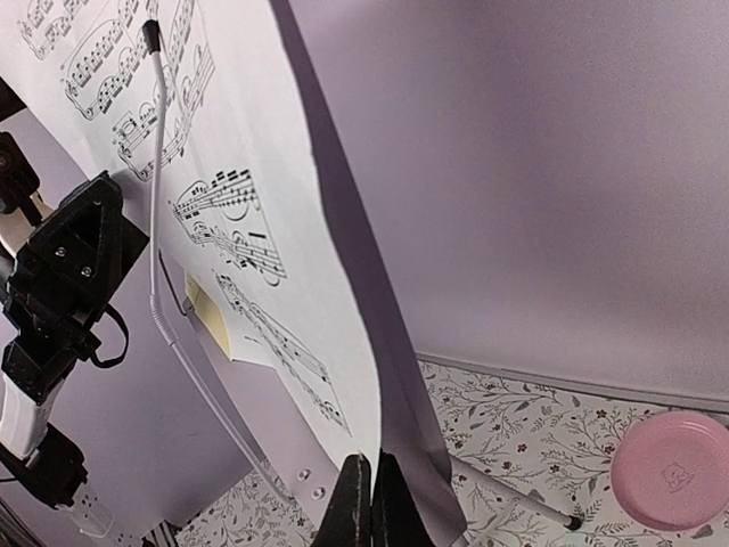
1. What distance separates pixel 95,70 from the camera, in centimetres? Round it. Answer in JSON.
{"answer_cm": 13}
2. Tell me: pixel 620,464 or pixel 525,454, which is nearer the camera? Answer in JSON.
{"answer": "pixel 620,464"}
3. Depth of pixel 597,466 from the viewer, in centimetres? Round it. Answer in JSON.
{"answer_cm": 46}
4. Along the viewing direction, how far away is pixel 679,321, in centimetres? Round it. Answer in JSON.
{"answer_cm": 43}
5. From this vantage point, how far off is pixel 509,462, in centimetres? Round it. Answer in JSON.
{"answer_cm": 55}
6. Depth reading at pixel 564,169, in centimetres? Round it. Answer in JSON.
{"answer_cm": 47}
